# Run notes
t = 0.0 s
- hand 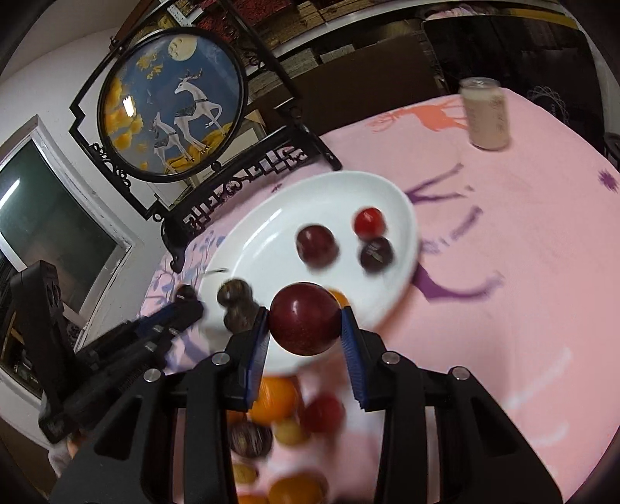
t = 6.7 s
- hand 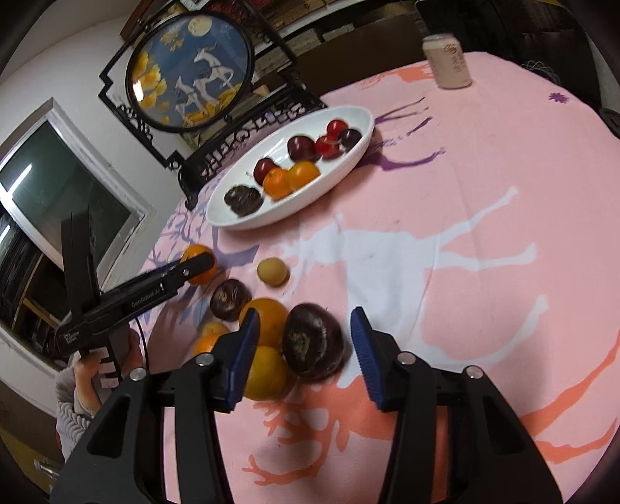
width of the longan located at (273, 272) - 2.6 cm
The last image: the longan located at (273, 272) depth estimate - 19.1 cm
